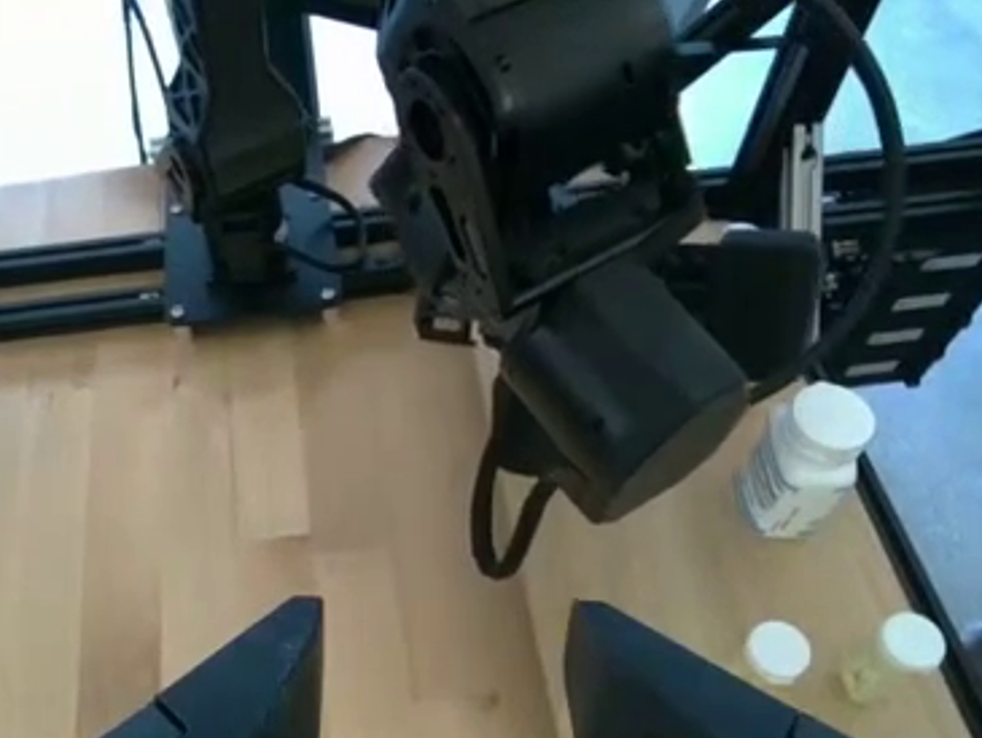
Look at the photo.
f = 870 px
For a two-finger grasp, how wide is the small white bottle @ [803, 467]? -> About 4.6 cm.
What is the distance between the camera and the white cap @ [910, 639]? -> About 38.9 cm.
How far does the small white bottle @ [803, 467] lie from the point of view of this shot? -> About 42.7 cm.
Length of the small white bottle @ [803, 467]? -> About 8.6 cm.
